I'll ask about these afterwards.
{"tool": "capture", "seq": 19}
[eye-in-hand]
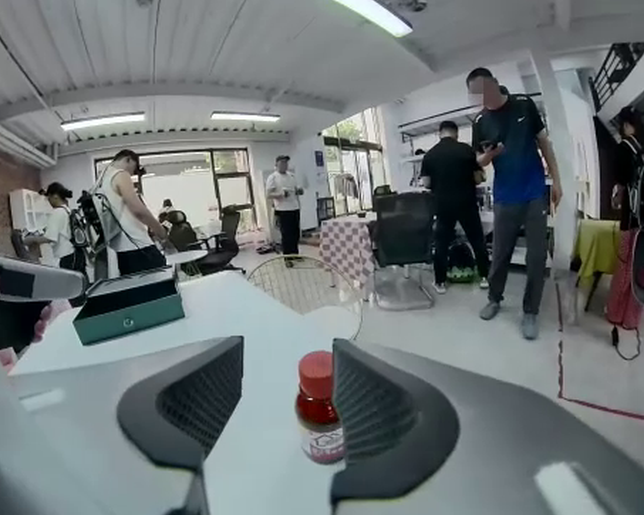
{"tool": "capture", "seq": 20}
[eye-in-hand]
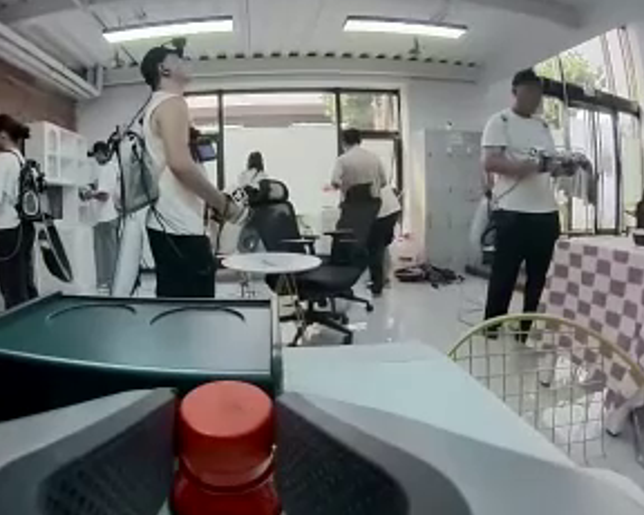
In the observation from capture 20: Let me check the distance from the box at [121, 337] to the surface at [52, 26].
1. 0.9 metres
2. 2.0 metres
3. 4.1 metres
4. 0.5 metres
3
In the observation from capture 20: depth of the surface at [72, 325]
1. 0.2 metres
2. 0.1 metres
1
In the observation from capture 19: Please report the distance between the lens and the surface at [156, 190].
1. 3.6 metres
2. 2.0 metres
1
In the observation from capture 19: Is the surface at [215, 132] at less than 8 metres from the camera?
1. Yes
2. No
1
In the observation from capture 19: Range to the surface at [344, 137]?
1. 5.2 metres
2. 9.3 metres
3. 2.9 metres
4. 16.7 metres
1
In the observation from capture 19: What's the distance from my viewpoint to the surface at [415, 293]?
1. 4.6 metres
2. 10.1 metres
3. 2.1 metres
3
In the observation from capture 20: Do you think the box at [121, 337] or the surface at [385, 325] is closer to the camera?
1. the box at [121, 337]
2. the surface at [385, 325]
1
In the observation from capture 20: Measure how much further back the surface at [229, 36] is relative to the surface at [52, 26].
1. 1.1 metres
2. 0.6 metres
1
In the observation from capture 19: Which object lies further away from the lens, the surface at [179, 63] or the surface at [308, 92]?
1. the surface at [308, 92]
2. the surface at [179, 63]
1
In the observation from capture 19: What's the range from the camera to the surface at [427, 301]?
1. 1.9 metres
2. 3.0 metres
1
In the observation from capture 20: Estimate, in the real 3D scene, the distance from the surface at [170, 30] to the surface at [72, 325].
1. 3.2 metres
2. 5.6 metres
1
